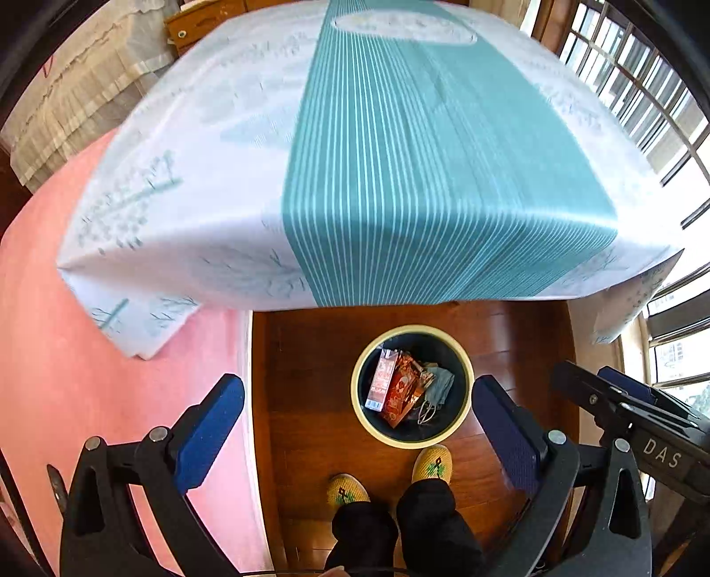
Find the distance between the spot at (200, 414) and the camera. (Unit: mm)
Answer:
77 millimetres
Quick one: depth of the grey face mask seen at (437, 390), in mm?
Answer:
573 millimetres
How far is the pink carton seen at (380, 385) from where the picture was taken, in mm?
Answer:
578 millimetres
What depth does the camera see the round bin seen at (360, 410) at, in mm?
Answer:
480 millimetres
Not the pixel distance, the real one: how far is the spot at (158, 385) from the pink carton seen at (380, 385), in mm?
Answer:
446 millimetres
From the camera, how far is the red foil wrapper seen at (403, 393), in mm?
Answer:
568 millimetres
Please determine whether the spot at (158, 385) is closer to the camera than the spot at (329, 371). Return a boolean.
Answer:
true
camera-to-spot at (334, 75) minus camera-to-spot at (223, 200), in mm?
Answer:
36 millimetres
